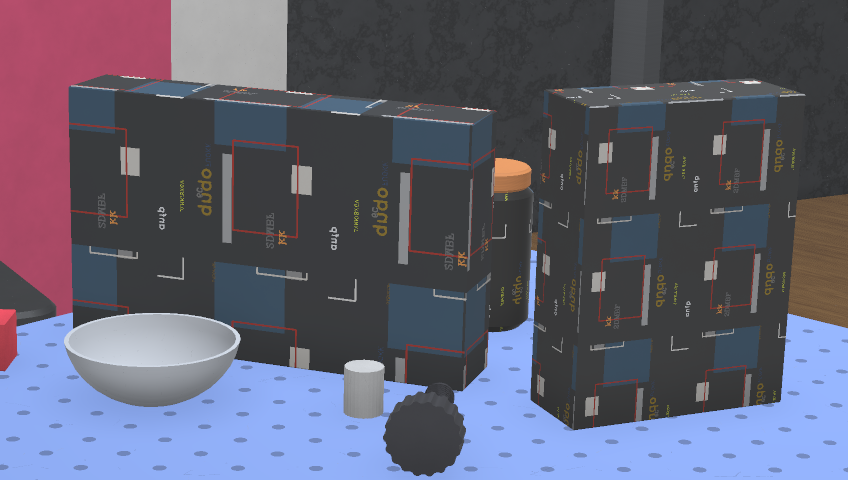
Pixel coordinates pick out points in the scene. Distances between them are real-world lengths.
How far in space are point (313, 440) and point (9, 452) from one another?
187 millimetres

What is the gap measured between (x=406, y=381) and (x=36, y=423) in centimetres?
25.4

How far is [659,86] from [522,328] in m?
0.27

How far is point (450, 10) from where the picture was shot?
13.657ft

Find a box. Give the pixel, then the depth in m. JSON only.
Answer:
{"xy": [288, 221], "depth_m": 1.311}

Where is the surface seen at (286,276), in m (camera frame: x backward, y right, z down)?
(-1.321, -0.095, 0.025)

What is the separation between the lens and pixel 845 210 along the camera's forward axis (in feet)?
15.47

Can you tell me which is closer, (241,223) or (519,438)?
(519,438)

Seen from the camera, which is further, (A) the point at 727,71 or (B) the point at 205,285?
(A) the point at 727,71

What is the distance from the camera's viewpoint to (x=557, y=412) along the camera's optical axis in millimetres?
1250

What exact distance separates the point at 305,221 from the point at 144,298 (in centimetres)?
14.2

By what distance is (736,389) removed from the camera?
127.8 cm

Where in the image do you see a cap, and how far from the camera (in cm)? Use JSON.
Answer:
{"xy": [363, 389], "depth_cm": 123.7}

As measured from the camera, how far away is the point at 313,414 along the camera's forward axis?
1.25 metres

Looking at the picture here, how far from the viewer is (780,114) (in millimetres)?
1237

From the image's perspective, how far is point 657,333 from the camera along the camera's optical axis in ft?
4.07

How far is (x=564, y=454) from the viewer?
1191mm

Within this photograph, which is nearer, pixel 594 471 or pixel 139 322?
pixel 594 471

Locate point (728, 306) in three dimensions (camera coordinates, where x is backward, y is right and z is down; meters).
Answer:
(-1.258, 0.201, 0.044)
